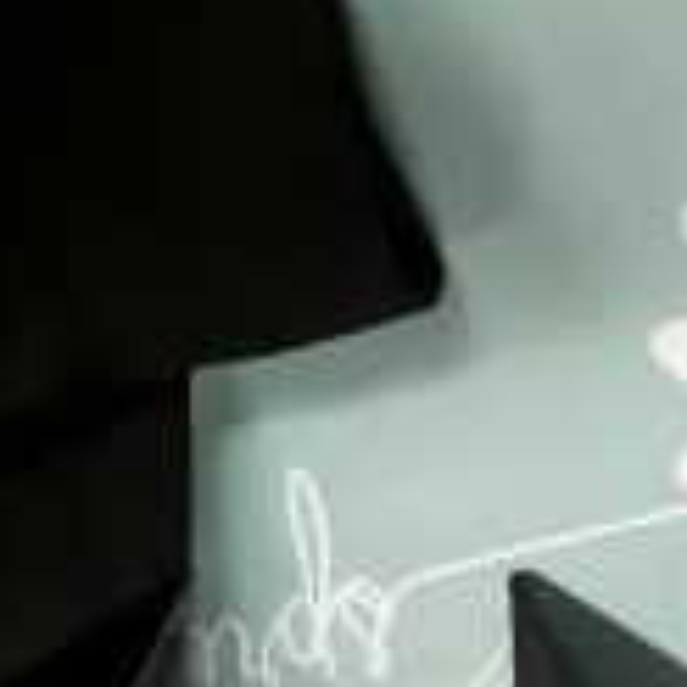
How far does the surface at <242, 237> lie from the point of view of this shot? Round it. 0.24 meters
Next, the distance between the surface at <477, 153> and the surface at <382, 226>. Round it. 0.02 meters
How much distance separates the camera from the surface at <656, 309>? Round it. 0.21 meters
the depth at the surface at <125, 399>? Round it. 0.27 meters
